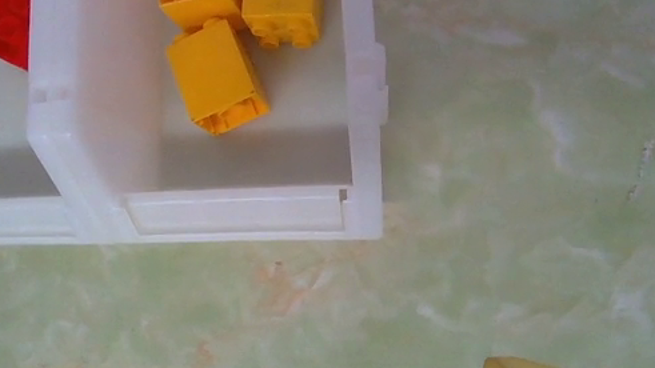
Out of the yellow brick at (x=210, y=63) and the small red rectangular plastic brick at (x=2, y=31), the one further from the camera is the small red rectangular plastic brick.
